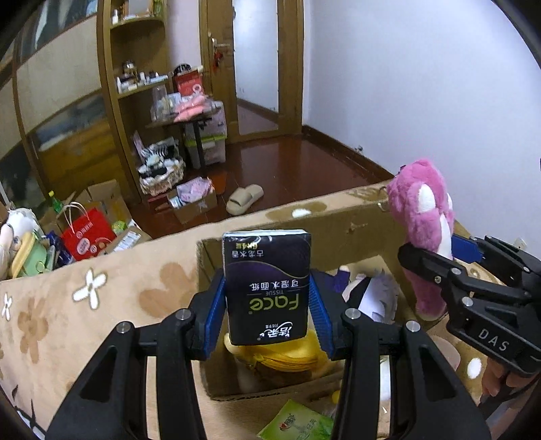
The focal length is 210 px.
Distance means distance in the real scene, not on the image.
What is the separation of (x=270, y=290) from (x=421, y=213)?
0.324ft

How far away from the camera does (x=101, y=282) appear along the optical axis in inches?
10.19

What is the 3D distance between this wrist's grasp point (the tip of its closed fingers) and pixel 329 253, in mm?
140

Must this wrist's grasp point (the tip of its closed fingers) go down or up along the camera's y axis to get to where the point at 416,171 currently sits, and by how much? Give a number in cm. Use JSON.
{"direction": "up", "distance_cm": 6.8}

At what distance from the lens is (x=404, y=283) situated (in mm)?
240

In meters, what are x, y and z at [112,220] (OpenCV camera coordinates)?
(-0.781, -0.004, 0.837)

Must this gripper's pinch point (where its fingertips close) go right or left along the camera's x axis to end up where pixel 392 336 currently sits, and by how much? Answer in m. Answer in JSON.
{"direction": "right", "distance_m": 0.051}

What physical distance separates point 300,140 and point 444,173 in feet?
4.516

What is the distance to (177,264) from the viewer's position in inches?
11.82

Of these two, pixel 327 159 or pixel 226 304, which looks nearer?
pixel 226 304

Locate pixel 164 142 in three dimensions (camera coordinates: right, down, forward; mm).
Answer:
(-672, -512, 1171)

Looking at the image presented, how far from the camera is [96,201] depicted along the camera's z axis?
79.8 cm

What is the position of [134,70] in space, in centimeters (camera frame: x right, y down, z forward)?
(-79.3, -89.4, 79.5)

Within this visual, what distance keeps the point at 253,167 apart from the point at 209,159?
330mm

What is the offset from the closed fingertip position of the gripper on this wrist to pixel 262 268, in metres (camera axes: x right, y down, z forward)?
(-0.002, -0.012, -0.031)

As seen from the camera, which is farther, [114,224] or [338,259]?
[114,224]

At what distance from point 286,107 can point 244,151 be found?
622mm

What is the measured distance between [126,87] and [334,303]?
1.253 metres

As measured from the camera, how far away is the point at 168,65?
90.5 centimetres

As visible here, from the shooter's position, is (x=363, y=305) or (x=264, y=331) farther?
(x=363, y=305)

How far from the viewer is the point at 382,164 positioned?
1274 mm

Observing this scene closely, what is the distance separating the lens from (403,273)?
0.243m

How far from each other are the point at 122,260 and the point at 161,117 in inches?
37.29

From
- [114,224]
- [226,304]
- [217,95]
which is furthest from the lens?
[217,95]

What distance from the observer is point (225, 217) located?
1.043 meters

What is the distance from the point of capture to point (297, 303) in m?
0.105

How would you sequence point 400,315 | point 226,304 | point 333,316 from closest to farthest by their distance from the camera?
point 333,316 → point 226,304 → point 400,315
